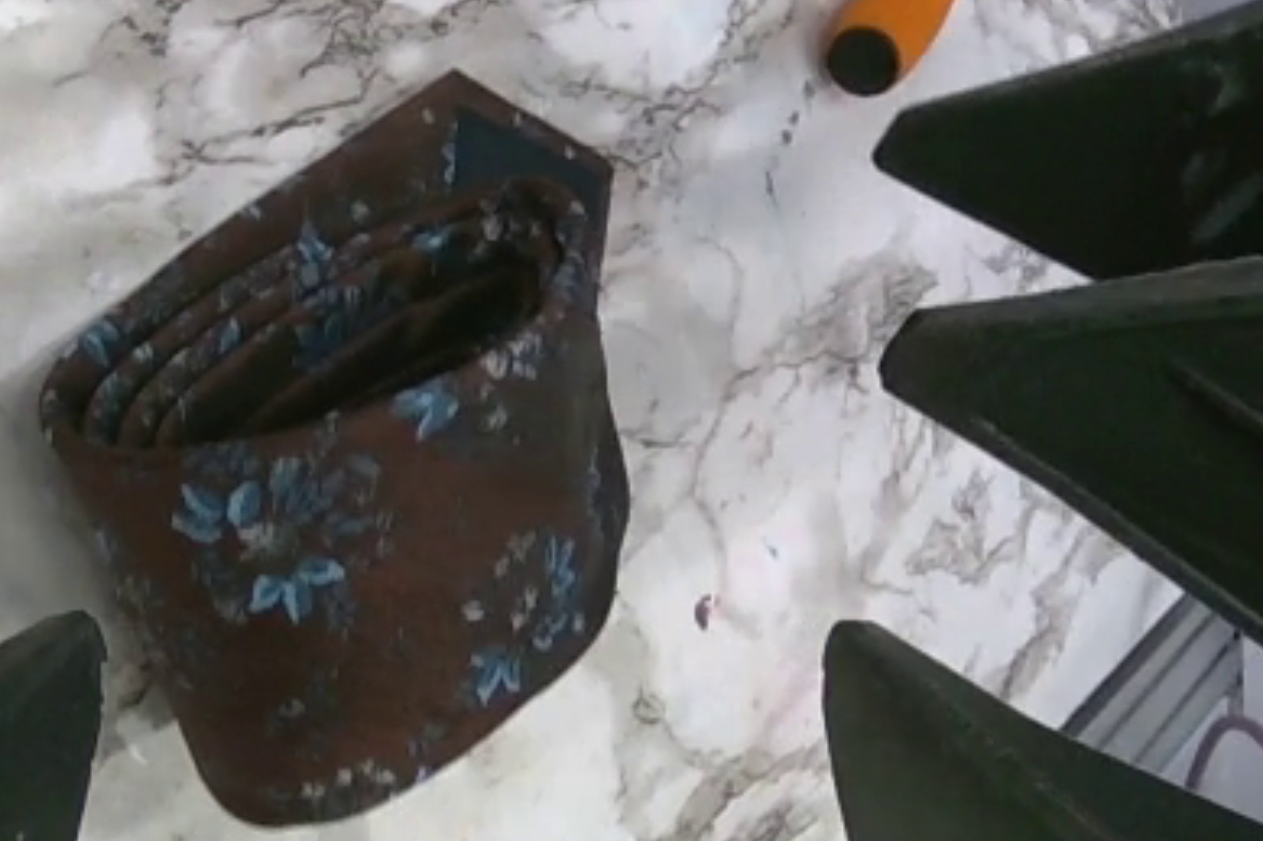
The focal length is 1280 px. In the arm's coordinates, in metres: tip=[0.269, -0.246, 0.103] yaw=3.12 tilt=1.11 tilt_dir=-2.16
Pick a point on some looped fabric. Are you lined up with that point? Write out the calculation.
Looped fabric: pixel (336, 439)
Where the gripper would land if lowered straight down: (238, 616)
Error right in the picture ≈ 0.004 m
Error up in the picture ≈ 0.024 m
Picture right, in the arm's axes = (cos(yaw), sin(yaw)) = (cos(3.12), sin(3.12)) = (-1.000, 0.022)
Picture up, in the arm's axes = (-sin(yaw), cos(yaw)) = (-0.022, -1.000)
Move = error right · picture right + error up · picture up = 0.004 · (-1.000, 0.022) + 0.024 · (-0.022, -1.000) = (-0.005, -0.024) m
Goal = tip + move = (0.269, -0.246) + (-0.005, -0.024) = (0.264, -0.270) m
Length of the move = √((-0.005)² + (-0.024)²) = 0.025 m
Lined up (within 0.02 m)? 0.025 ≥ 0.02, so no
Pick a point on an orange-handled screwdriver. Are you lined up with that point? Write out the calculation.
Orange-handled screwdriver: pixel (891, 17)
Where the gripper would land if lowered straight down: (238, 616)
Error right in the picture ≈ 0.239 m
Error up in the picture ≈ 0.149 m
Picture right, in the arm's axes = (cos(yaw), sin(yaw)) = (cos(3.12), sin(3.12)) = (-1.000, 0.022)
Picture up, in the arm's axes = (-sin(yaw), cos(yaw)) = (-0.022, -1.000)
Move = error right · picture right + error up · picture up = 0.239 · (-1.000, 0.022) + 0.149 · (-0.022, -1.000) = (-0.242, -0.144) m
Goal = tip + move = (0.269, -0.246) + (-0.242, -0.144) = (0.027, -0.390) m
Length of the move = √((-0.242)² + (-0.144)²) = 0.282 m
Lined up (within 0.02 m)? 0.282 ≥ 0.02, so no
